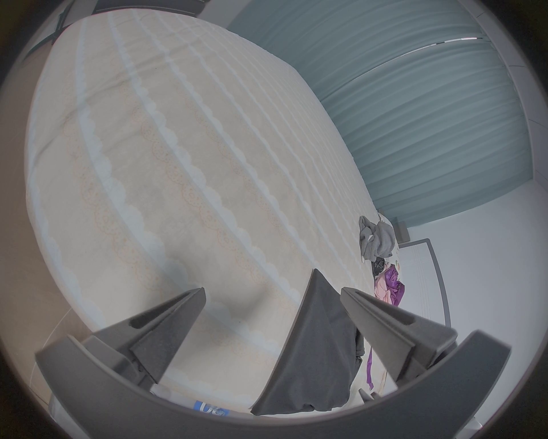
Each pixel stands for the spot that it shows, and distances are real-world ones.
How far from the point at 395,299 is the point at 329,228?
0.580 m

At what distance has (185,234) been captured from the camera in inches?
4.84

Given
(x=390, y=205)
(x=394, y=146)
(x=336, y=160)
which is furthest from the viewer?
(x=390, y=205)

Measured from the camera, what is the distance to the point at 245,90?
10.07 inches

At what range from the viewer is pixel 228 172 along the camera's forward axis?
6.95 inches

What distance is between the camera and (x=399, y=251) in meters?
1.208

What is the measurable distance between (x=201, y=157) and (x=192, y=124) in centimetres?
5.2

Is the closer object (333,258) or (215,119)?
(215,119)

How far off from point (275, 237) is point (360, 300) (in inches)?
5.65

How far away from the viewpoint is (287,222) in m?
0.232

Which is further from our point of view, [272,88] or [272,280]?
[272,88]

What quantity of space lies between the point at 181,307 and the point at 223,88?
0.326m

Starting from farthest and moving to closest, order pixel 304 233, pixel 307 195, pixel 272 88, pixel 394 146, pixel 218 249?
pixel 394 146 > pixel 272 88 > pixel 307 195 > pixel 304 233 > pixel 218 249

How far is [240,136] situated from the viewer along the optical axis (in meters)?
0.209

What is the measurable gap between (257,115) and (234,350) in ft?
1.214

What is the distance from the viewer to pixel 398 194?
130.0cm

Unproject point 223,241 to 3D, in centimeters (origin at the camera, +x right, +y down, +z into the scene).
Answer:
(-5.2, 2.3, 14.9)

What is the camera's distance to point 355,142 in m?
1.253

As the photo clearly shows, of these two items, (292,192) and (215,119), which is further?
(292,192)

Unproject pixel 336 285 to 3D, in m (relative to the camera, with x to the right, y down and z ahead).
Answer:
(0.137, 0.143, 0.293)

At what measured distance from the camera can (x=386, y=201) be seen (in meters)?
1.419

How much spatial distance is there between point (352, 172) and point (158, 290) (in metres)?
0.955

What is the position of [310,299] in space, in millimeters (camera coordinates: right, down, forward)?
(57, 124, 208)
